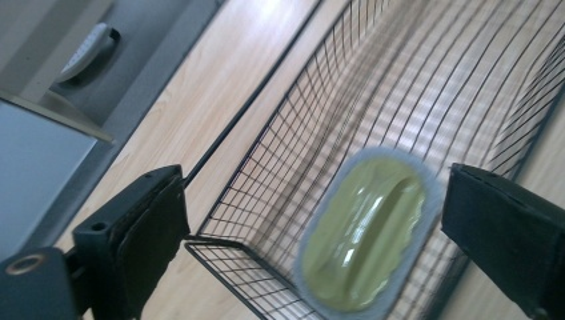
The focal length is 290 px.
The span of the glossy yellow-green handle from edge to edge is 0.059 meters.
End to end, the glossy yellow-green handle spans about 0.116 meters.
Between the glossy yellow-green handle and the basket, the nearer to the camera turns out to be the glossy yellow-green handle.
